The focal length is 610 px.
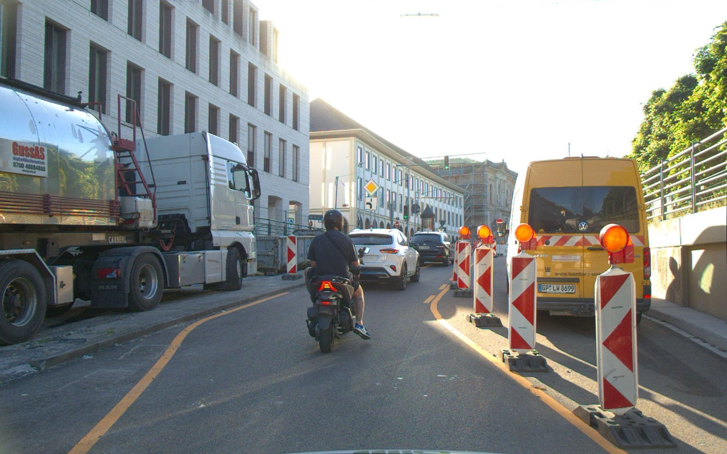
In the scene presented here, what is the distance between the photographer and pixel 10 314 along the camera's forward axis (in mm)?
7606

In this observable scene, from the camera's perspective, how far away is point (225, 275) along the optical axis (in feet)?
44.3

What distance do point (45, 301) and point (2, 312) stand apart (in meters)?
0.71

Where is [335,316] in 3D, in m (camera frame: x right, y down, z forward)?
(-0.41, 1.06, 7.28)

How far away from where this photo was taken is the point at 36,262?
8155mm

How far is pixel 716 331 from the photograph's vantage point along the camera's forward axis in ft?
26.8

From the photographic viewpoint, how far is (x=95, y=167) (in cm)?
958

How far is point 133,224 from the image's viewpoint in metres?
10.8

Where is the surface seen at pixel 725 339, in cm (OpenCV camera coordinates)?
(457, 142, 785)

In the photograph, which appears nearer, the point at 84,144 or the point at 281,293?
the point at 84,144

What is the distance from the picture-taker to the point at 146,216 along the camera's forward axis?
10984mm

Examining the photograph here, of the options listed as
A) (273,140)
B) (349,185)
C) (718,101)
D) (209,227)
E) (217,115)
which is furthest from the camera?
(349,185)

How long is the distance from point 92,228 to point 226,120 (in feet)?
84.6

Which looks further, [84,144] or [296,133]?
[296,133]

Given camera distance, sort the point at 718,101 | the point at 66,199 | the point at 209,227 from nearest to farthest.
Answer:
the point at 66,199 < the point at 209,227 < the point at 718,101

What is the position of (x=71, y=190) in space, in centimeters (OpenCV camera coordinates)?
(-437, -45, 897)

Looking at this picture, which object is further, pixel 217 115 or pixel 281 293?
pixel 217 115

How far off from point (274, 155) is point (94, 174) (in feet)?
106

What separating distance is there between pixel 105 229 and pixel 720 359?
9.35 metres

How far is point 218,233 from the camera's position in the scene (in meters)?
13.4

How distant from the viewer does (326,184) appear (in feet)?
198

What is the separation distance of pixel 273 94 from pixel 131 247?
32.6 metres

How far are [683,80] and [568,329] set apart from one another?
33.3m
